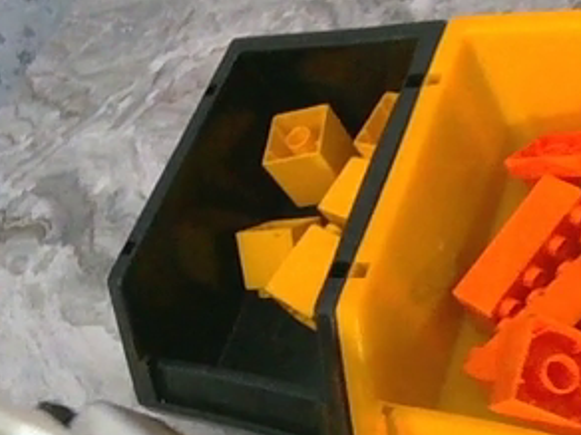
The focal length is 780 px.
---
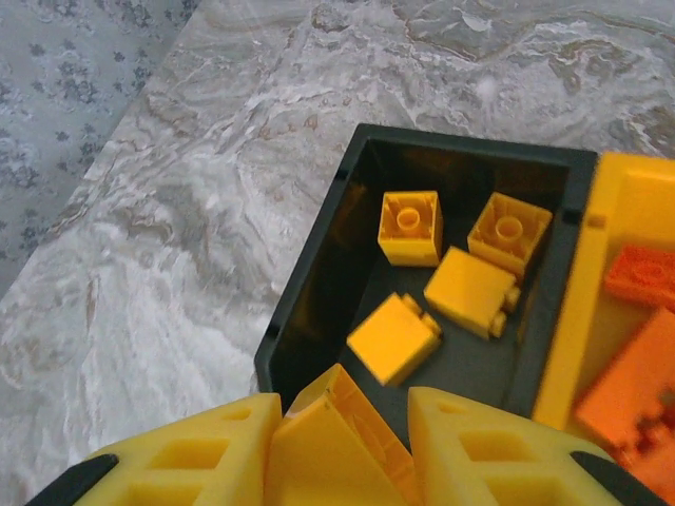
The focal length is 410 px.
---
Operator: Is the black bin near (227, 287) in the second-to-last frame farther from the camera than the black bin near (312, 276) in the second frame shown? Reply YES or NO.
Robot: YES
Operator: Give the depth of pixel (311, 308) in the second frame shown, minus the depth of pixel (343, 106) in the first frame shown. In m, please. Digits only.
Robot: -0.177
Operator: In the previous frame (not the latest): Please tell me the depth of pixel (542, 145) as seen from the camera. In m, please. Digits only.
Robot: 0.344
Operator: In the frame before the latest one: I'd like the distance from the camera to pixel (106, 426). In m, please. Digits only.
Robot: 0.188
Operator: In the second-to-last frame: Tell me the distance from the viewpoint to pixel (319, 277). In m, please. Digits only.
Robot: 0.345
